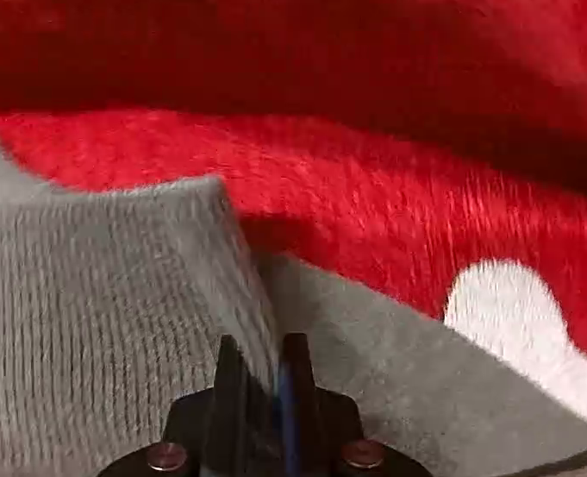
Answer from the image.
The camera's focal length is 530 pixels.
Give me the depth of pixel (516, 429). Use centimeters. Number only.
12.8
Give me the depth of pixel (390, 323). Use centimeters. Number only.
15.1
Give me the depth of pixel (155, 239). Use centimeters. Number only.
14.9
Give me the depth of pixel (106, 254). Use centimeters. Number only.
15.0
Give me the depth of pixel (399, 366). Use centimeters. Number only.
14.0
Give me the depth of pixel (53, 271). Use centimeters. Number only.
15.1
